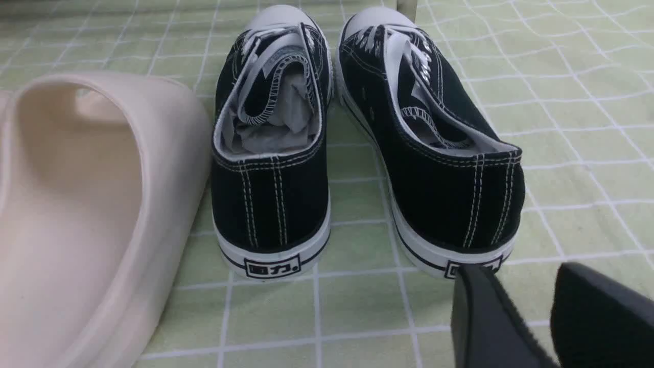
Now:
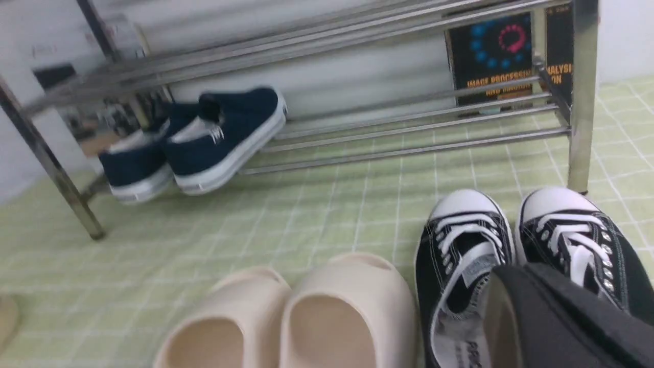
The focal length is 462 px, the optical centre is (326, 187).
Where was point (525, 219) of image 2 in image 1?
[346, 37]
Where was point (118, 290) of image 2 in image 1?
out of view
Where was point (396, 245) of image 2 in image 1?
[201, 78]
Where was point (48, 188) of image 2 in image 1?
out of view
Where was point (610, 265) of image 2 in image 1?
[430, 66]
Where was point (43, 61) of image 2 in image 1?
out of view
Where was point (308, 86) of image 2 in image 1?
out of view
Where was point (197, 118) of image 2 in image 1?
out of view
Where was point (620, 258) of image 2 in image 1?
[441, 64]
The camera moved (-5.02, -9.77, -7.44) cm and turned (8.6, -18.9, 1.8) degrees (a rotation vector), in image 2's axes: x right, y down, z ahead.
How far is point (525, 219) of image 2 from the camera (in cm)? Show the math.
Match in image 1: (346, 37)
Lens distortion: small
Corrected for the turn = (346, 37) rotated by (-8.6, 18.9, -1.8) degrees = (499, 101)
Shift in y = 101 − 219 = -118 px
Pixels from centre = 101 − 187 = -86 px
Depth = (focal length × move down − pixels from centre × move ahead) ÷ shift = (462 × (-9.77) − (-86) × (-7.44)) ÷ (-118) = (-4513.74 − 639.84) ÷ (-118) = -5153.58 ÷ (-118) = 43.7 cm
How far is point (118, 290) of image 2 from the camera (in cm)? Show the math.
Match in image 1: out of view, so can't triangulate
Depth ≈ 57.9 cm
